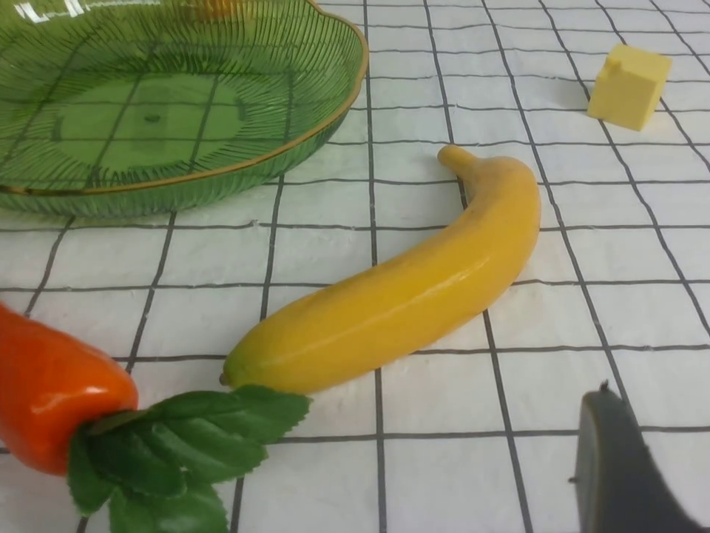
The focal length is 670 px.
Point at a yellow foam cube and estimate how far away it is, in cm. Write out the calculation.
Location: (628, 84)
Edge pixels: (597, 76), (660, 98)
Apparent size = sqrt((660 - 597)^2 + (98 - 76)^2) = 67 px
Physical size ≈ 3.8 cm
Distance from the camera = focal length * physical size / apparent size = 670 * 3.8 / 67 = 38.0 cm
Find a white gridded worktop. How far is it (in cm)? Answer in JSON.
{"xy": [702, 245], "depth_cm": 33.8}
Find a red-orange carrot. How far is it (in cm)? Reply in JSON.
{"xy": [15, 378], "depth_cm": 21.2}
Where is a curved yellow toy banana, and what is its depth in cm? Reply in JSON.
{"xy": [400, 289], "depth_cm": 25.4}
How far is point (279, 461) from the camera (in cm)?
23.9
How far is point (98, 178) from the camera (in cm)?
35.6
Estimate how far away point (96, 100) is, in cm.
41.2
